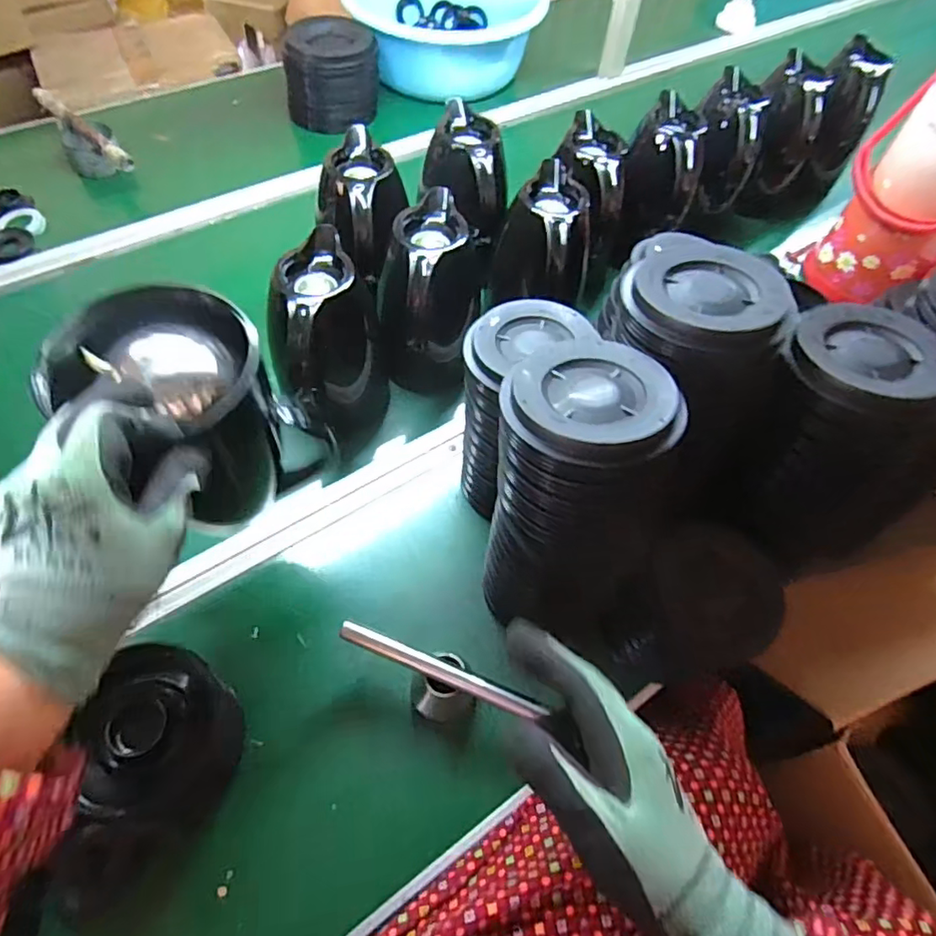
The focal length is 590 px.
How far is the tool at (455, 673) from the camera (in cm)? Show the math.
Edges: (340, 628), (548, 717)
Real span parallel to the image plane ≈ 19.8 cm
Span in pixels = √((548 - 340)² + (717 - 628)²) = 226 px
Distance from the camera = focal length · real span / span in pixels = 590 · 19.8 / 226 = 51.7 cm
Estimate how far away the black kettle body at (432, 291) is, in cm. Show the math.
Edges: (450, 192), (403, 389)
Real span parallel to the image plane ≈ 23.9 cm
Span in pixels = √((450 - 403)² + (389 - 192)²) = 203 px
Distance from the camera = focal length · real span / span in pixels = 590 · 23.9 / 203 = 69.5 cm
